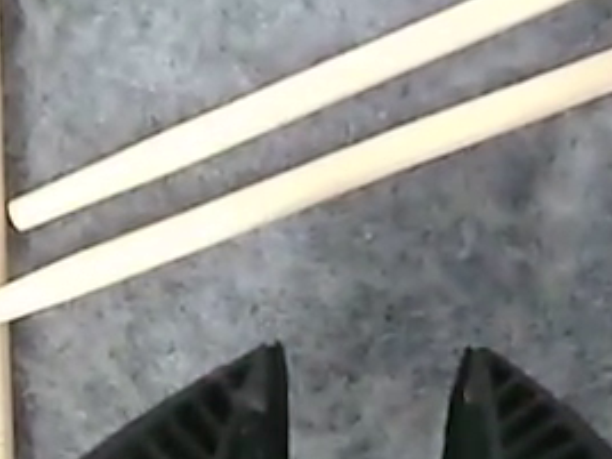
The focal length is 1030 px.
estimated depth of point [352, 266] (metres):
0.144
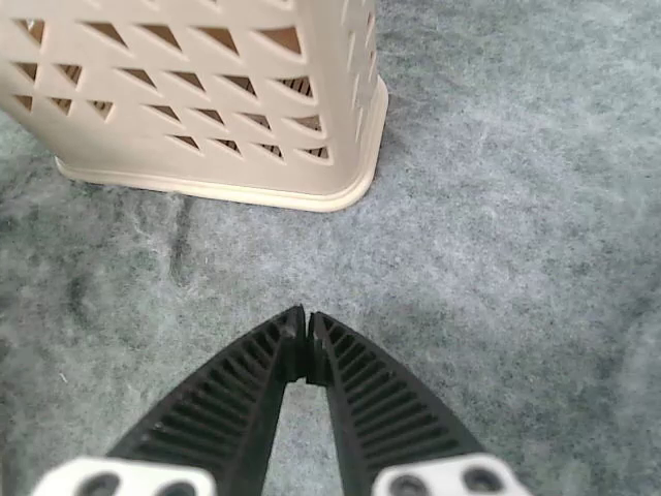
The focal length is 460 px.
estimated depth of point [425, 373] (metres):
0.154
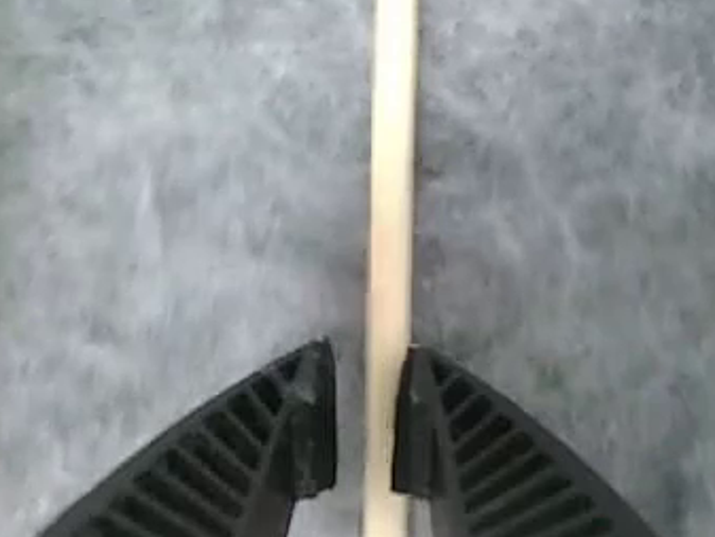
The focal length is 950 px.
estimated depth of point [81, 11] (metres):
0.143
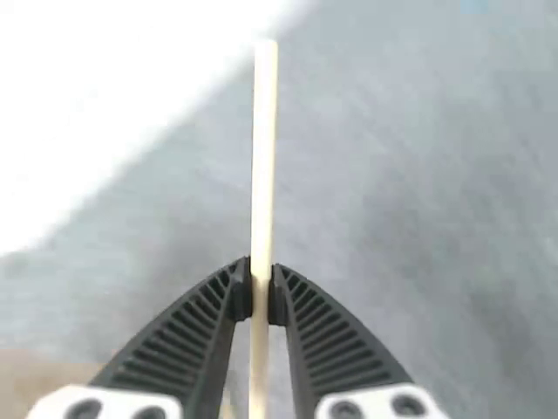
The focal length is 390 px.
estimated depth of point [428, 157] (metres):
0.257
